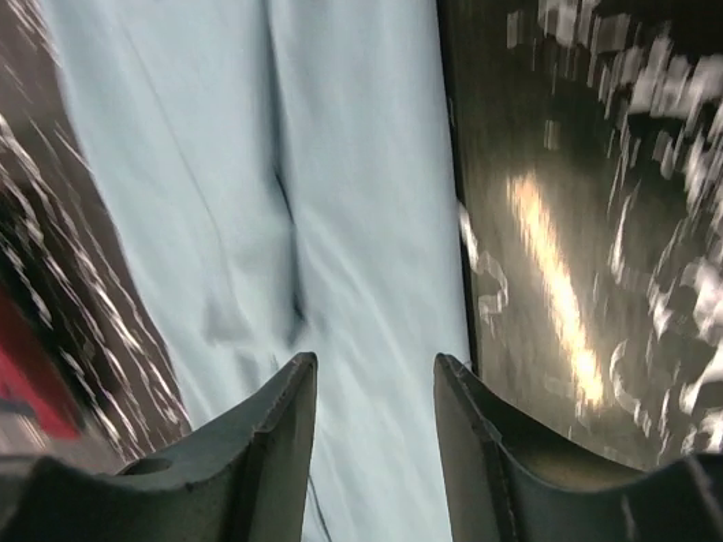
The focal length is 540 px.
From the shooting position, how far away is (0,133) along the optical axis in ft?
1.475

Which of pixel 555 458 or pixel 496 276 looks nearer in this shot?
pixel 555 458

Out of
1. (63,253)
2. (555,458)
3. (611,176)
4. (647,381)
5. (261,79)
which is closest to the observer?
(555,458)

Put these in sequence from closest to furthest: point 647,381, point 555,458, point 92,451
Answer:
point 555,458, point 647,381, point 92,451

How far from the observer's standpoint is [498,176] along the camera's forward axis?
0.687 feet

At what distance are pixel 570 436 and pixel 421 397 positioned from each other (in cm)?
7.5

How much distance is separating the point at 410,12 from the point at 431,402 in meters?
0.179

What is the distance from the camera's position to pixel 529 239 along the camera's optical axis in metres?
0.212

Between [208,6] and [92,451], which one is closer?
[208,6]

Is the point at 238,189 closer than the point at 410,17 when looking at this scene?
No

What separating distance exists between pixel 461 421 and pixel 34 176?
1.503 feet

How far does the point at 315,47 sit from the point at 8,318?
492mm

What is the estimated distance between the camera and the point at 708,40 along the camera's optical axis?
15.4cm

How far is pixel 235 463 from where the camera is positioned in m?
0.075

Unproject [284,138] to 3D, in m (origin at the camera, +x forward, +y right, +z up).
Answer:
(0.259, -0.036, 0.063)

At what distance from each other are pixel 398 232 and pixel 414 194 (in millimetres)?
21

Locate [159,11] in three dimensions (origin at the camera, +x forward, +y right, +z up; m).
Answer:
(0.280, -0.103, 0.132)

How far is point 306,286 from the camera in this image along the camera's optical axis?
289mm

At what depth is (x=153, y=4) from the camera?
28.2cm

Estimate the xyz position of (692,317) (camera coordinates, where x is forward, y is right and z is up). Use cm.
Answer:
(18.6, 11.9, -1.7)

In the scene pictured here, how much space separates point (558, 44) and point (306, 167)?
125 millimetres

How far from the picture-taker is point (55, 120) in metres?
0.390

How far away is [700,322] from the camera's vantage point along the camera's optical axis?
0.185 meters
